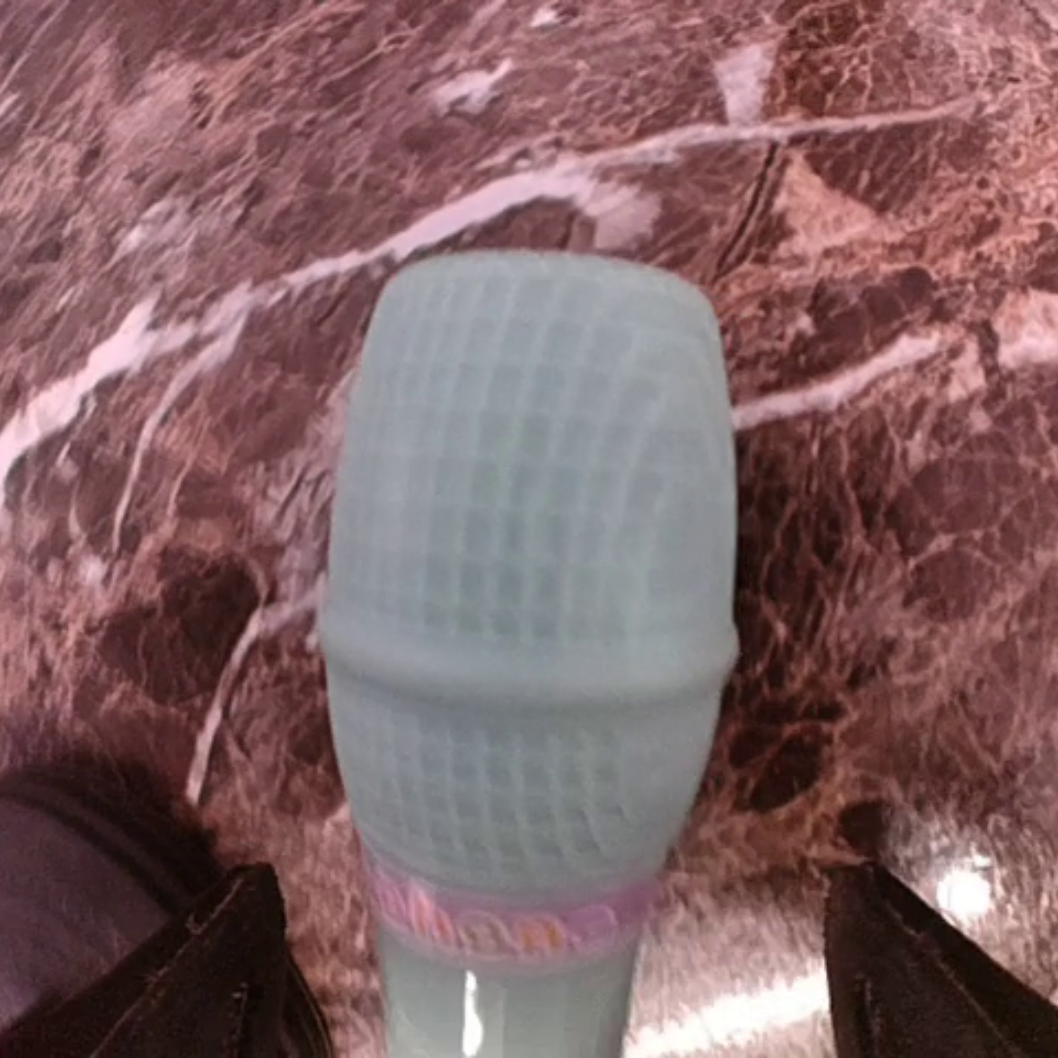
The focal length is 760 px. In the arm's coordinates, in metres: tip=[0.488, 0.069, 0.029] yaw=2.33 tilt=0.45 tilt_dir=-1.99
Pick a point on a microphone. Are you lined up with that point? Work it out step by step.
Microphone: pixel (525, 627)
Where the gripper would land: (555, 914)
Error right in the image ≈ 0.003 m
Error up in the image ≈ 0.044 m
Image right, in the arm's axes = (cos(yaw), sin(yaw)) = (cos(2.33), sin(2.33)) = (-0.688, 0.725)
Image up, in the arm's axes = (-sin(yaw), cos(yaw)) = (-0.725, -0.688)
Move = error right × image right + error up × image up = 0.003 × (-0.688, 0.725) + 0.044 × (-0.725, -0.688) = (-0.034, -0.028) m
Target = tip + move = (0.488, 0.069) + (-0.034, -0.028) = (0.454, 0.041) m
Length of the move = √((-0.034)² + (-0.028)²) = 0.044 m
Lined up (within 0.02 m)? 0.044 ≥ 0.02, so no
